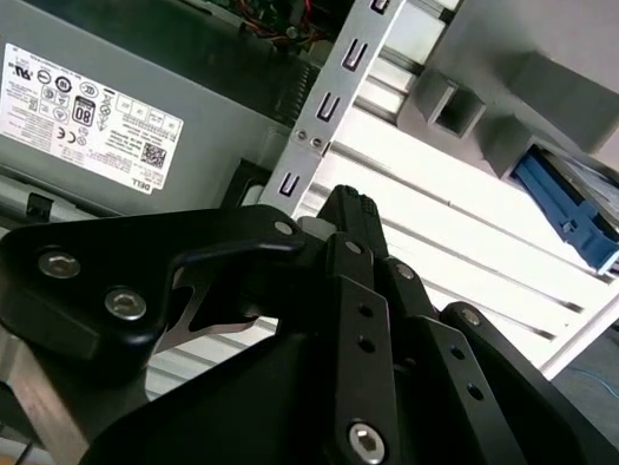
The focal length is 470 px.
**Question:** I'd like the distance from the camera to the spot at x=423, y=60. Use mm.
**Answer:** 338mm

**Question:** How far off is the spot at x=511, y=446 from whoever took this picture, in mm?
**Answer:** 72mm

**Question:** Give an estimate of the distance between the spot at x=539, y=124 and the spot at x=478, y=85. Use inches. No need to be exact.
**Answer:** 2in

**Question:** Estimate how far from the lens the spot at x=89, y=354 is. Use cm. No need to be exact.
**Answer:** 7cm

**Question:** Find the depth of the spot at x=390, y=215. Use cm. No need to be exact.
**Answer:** 40cm

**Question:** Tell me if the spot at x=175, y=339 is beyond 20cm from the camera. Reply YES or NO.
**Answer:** NO

